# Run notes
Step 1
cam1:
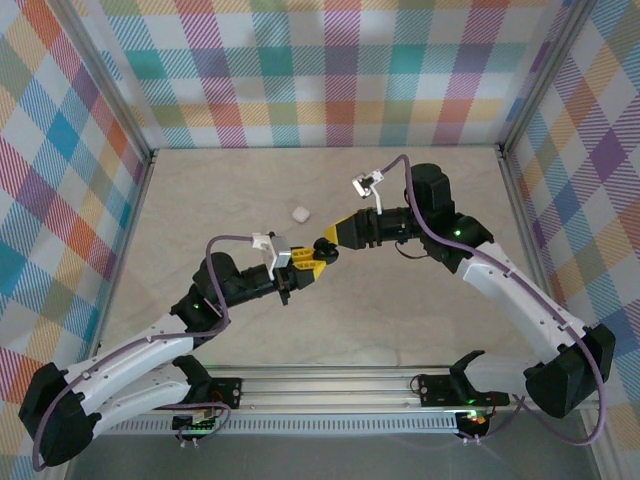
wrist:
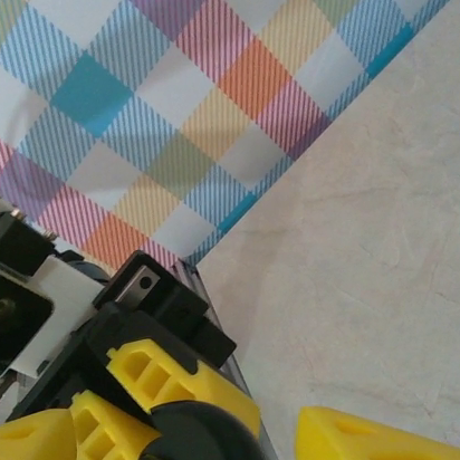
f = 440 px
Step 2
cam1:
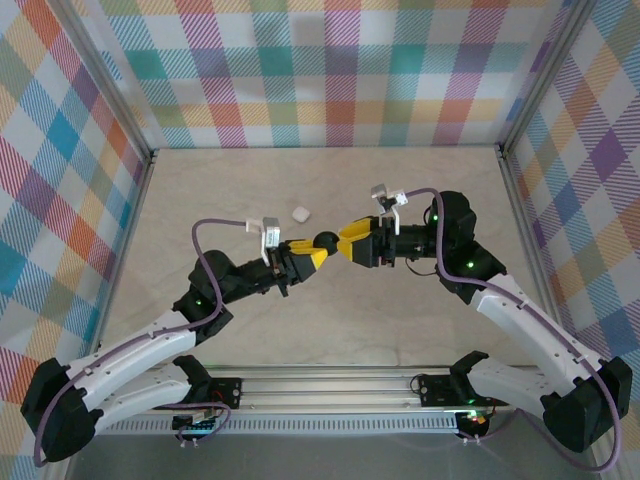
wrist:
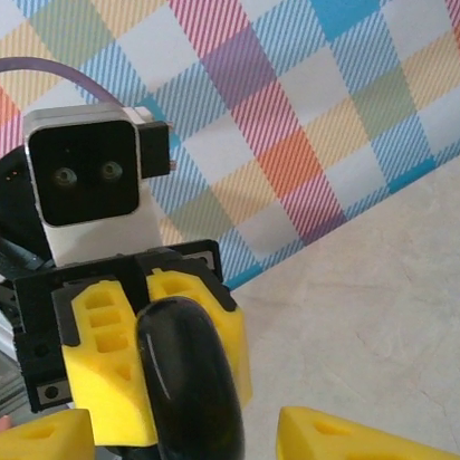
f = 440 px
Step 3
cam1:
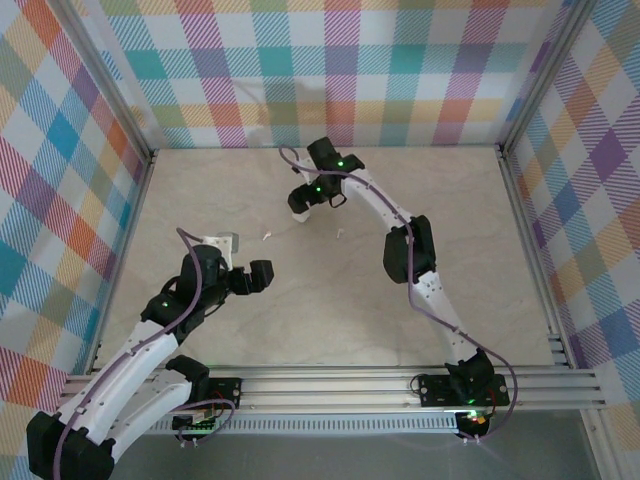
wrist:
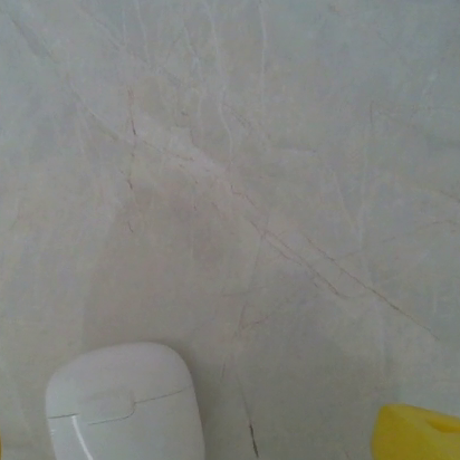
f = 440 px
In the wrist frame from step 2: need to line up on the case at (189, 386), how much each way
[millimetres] right 1, up 3
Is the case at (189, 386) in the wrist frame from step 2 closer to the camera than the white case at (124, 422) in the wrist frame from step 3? yes
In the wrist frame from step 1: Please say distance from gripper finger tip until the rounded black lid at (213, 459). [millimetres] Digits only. 15
